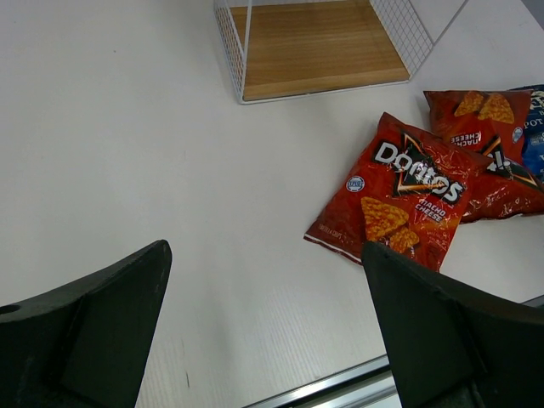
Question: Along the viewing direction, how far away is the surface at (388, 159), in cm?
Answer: Depth: 44 cm.

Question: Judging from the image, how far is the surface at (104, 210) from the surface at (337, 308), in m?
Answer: Around 0.31 m.

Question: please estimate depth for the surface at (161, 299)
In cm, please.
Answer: Roughly 13 cm from the viewpoint.

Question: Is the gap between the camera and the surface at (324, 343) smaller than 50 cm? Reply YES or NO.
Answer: YES

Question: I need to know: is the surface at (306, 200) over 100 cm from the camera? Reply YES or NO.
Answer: NO

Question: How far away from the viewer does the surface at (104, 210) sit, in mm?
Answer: Looks like 405 mm.

